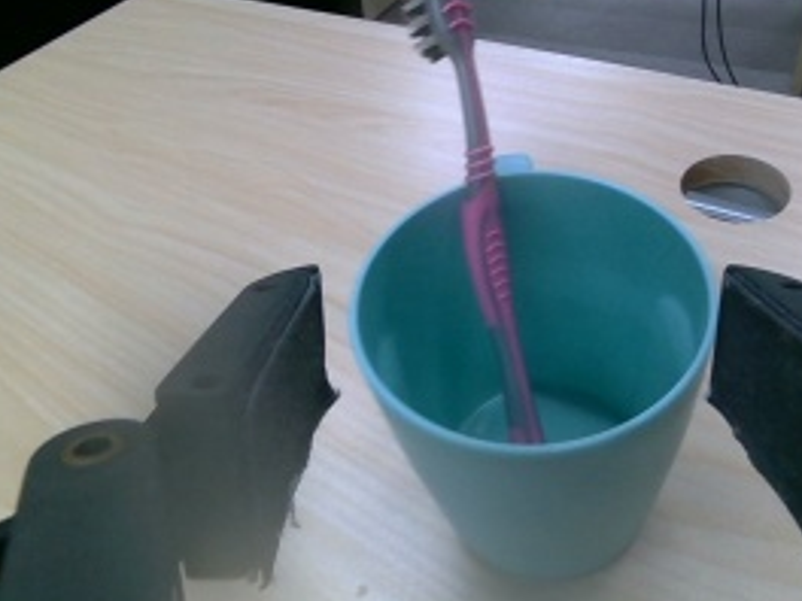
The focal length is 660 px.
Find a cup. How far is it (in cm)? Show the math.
Position in the image: (548, 505)
Opposite edges: (353, 304), (685, 422)
Size in pixels = √((685 - 353)² + (422 - 304)²) = 352 px
Actual size ≈ 8.1 cm
Depth = focal length × actual size / size in pixels = 660 × 8.1 / 352 = 15.2 cm
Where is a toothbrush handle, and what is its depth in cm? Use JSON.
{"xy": [484, 232], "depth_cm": 18.5}
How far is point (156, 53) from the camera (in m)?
0.51
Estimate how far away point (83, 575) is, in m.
0.05
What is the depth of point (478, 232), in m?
0.18
